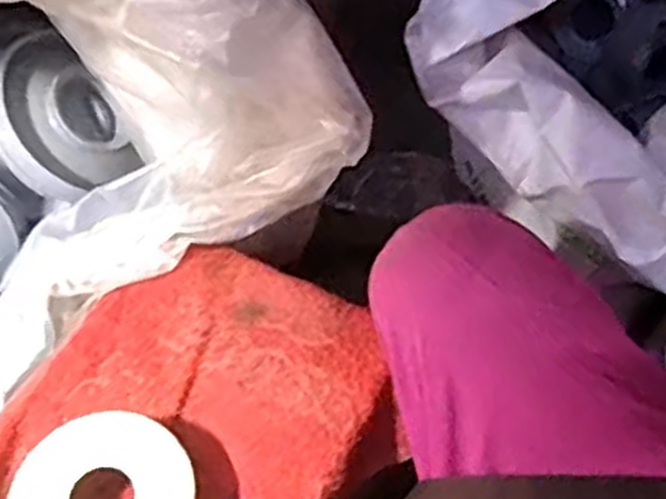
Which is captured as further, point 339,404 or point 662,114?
point 662,114

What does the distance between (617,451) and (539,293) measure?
102mm

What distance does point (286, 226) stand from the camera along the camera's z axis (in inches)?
26.69

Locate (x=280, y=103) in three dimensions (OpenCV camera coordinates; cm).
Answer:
(-3.1, -8.9, 54.2)

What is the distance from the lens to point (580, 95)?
2.037ft

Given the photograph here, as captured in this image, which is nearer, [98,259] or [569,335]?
[569,335]

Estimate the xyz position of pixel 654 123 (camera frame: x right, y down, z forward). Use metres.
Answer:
(0.250, -0.099, 0.641)

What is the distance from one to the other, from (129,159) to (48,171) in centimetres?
6.3

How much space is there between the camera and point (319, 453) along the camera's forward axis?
520 millimetres

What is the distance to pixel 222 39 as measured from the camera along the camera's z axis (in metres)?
0.495

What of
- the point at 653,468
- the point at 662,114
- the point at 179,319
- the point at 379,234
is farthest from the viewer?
the point at 379,234

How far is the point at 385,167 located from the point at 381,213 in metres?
0.050

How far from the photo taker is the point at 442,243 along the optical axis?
1.692ft

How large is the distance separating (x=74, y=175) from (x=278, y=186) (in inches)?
7.83

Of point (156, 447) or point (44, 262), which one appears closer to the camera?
point (156, 447)

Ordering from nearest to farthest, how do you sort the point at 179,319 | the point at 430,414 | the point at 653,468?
the point at 653,468 < the point at 430,414 < the point at 179,319

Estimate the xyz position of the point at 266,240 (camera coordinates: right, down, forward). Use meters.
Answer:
(-0.050, -0.006, 0.677)

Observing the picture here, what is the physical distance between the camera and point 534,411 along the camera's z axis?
0.463m

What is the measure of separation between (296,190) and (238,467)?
0.619 ft

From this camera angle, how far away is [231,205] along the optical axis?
594 mm

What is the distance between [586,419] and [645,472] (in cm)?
4.2

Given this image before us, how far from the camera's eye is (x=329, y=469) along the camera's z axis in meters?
0.515

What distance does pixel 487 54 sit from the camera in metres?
0.661
